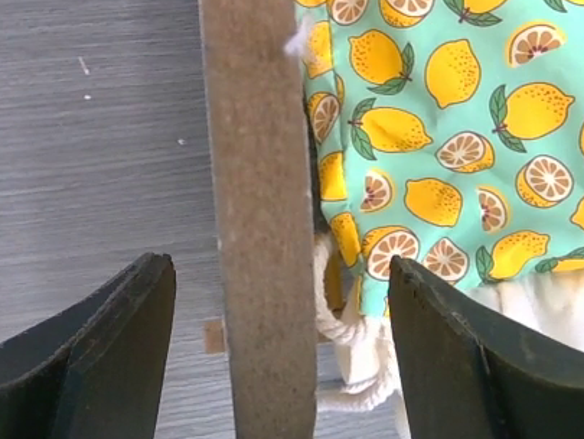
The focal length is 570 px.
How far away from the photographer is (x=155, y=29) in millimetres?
312

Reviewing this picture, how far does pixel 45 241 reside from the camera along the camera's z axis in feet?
0.97

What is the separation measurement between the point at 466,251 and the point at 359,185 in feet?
0.15

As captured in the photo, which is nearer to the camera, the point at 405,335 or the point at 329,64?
the point at 405,335

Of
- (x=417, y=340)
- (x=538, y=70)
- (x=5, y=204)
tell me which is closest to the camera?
(x=417, y=340)

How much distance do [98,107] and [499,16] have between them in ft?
0.69

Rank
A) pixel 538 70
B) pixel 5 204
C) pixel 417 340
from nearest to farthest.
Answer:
pixel 417 340
pixel 538 70
pixel 5 204

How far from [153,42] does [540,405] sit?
296mm

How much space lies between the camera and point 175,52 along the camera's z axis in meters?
0.31

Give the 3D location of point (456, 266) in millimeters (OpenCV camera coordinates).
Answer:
(59, 17, 203)

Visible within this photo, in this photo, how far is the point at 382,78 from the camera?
0.21 m

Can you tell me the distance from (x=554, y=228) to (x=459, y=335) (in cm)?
13.2

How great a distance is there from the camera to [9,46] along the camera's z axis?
0.990 feet

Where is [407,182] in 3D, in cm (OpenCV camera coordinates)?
(4.2, -1.3, 20.5)

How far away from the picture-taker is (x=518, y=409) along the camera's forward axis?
2.63 inches

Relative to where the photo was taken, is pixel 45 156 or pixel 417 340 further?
pixel 45 156

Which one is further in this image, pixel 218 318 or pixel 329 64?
pixel 218 318

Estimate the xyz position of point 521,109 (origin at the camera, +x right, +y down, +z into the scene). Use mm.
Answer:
(81, -39, 197)

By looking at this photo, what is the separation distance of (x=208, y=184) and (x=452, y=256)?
152 mm

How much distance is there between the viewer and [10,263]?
0.29 meters

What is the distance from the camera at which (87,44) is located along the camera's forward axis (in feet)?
1.01

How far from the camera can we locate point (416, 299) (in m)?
0.12

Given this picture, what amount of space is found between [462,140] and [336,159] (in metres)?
0.04
